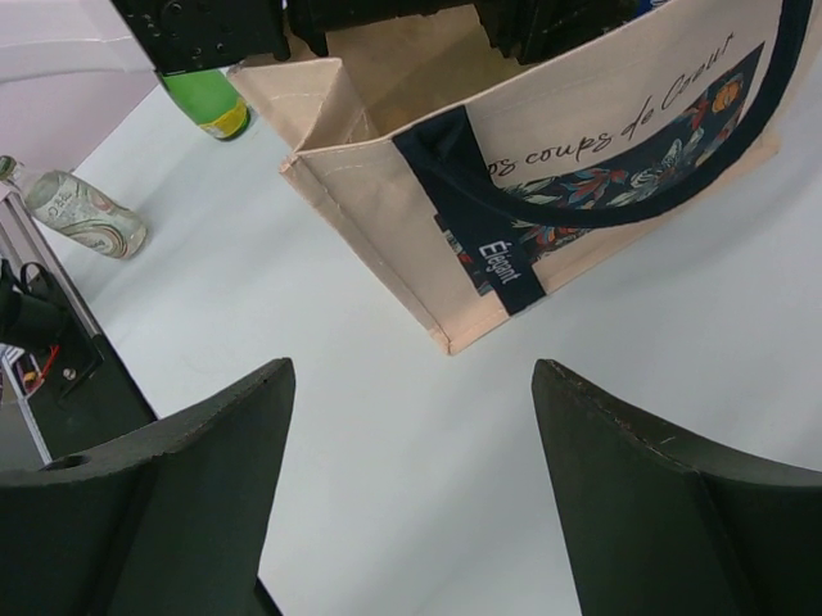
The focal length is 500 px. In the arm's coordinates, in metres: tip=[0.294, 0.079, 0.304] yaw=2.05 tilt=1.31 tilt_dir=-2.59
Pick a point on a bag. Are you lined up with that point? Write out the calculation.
Bag: pixel (480, 176)
Where the gripper would land if lowered straight down: (517, 469)
Offset right in the picture ≈ 0.014 m, ignoring height (the point only appears left of the landing spot because of the viewpoint)
Offset up in the picture ≈ 0.131 m
Picture right, in the arm's axes = (cos(yaw), sin(yaw)) = (cos(2.05), sin(2.05)) = (-0.461, 0.887)
Picture up, in the arm's axes = (-sin(yaw), cos(yaw)) = (-0.887, -0.461)
Move = offset right × picture right + offset up × picture up = 0.014 × (-0.461, 0.887) + 0.131 × (-0.887, -0.461) = (-0.123, -0.048) m
Target = tip + move = (0.294, 0.079) + (-0.123, -0.048) = (0.171, 0.031) m
Distance to move = √((-0.123)² + (-0.048)²) = 0.132 m
Lined up (within 0.02 m)? 0.132 ≥ 0.02, so no
